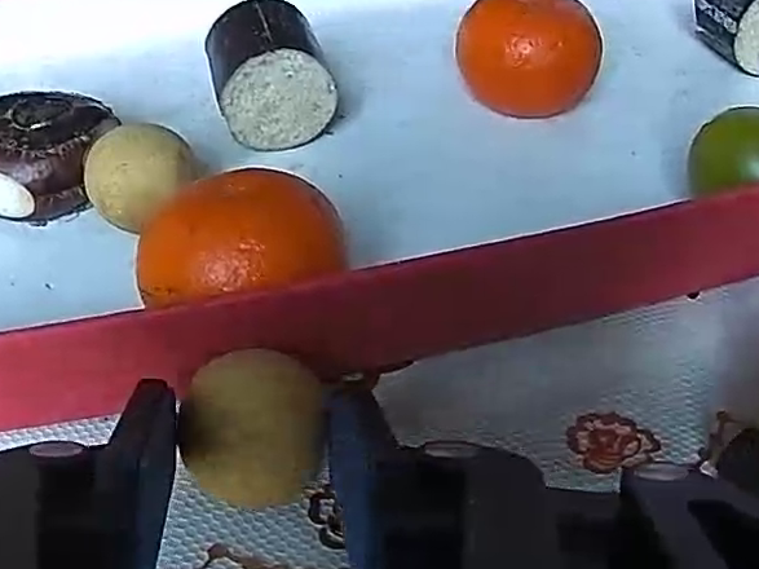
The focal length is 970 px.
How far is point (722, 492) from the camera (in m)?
0.088
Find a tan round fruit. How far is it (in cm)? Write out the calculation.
Location: (255, 424)
Edge pixels: (252, 349), (252, 510)
Apparent size = 510 - 349 = 161 px
Real size ~ 2.6 cm
Distance from the camera = focal length * real size / apparent size = 970 * 2.6 / 161 = 15.7 cm
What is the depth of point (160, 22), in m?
0.342
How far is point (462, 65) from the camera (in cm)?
28.0
